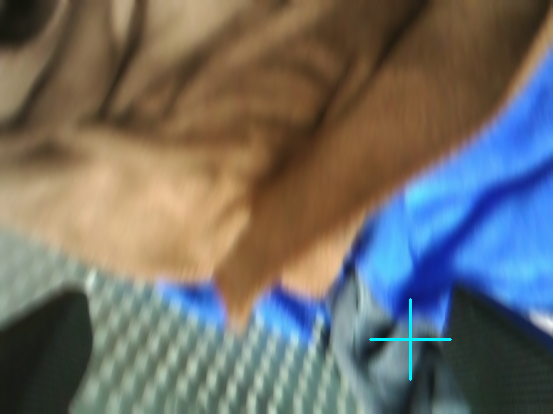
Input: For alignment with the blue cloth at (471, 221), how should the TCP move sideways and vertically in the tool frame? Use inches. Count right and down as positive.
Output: 3.2, -0.1
